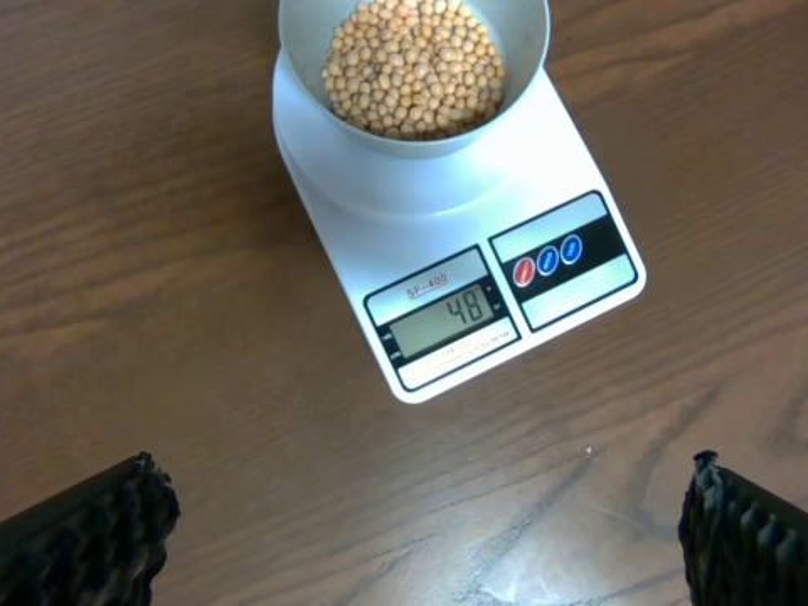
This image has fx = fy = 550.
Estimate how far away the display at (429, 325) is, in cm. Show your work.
Real size ~ 5.1 cm
Edge pixels: (398, 341), (486, 299)
Size in the image = sqrt((486 - 398)**2 + (341 - 299)**2) = 98 px
Distance = focal length * real size / size in the image = 550 * 5.1 / 98 = 28.6 cm
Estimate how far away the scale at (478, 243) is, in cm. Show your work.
Real size ~ 15.1 cm
Edge pixels: (321, 241), (573, 122)
Size in the image = sqrt((573 - 321)**2 + (241 - 122)**2) = 279 px
Distance = focal length * real size / size in the image = 550 * 15.1 / 279 = 29.8 cm
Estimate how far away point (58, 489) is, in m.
0.280
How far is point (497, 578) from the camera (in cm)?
28.4
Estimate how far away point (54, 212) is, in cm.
30.2
